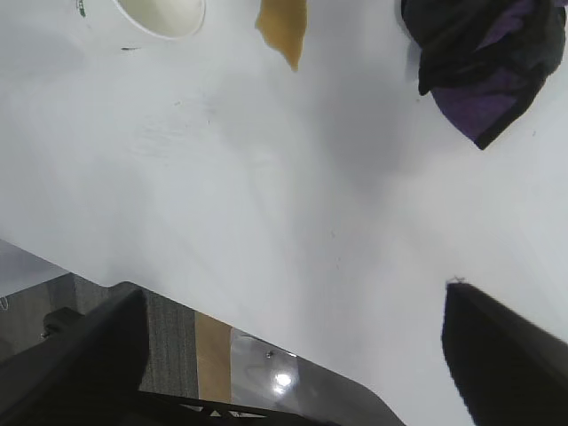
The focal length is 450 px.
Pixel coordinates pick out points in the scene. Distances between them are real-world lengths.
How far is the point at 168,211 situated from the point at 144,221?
39 mm

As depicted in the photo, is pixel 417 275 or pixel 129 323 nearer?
pixel 129 323

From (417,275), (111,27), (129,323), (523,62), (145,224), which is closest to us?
(129,323)

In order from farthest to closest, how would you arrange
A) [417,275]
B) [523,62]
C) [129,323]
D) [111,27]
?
[111,27] → [417,275] → [523,62] → [129,323]

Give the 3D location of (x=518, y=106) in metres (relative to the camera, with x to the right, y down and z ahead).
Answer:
(0.132, -0.055, 0.261)

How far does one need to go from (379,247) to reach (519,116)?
0.132 meters

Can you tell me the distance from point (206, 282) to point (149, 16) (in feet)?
0.841

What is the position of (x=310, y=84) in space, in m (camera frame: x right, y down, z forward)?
(0.018, -0.092, 0.352)

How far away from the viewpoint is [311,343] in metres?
0.393

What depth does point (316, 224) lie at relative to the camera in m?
0.371

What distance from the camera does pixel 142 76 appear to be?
44.7 centimetres

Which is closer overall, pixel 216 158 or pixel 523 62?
pixel 523 62

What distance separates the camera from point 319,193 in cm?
36.5

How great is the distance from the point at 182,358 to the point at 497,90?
5.208ft

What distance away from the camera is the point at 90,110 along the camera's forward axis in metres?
0.497

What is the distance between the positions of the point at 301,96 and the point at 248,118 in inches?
2.19

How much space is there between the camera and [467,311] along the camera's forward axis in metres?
0.107

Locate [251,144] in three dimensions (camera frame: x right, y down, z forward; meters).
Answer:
(-0.031, -0.051, 0.392)

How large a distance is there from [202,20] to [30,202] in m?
0.359

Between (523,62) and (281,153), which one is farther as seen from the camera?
(281,153)

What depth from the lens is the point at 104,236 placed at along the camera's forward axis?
1.715ft

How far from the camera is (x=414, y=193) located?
32.4 cm

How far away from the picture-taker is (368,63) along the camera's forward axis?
32.4 cm
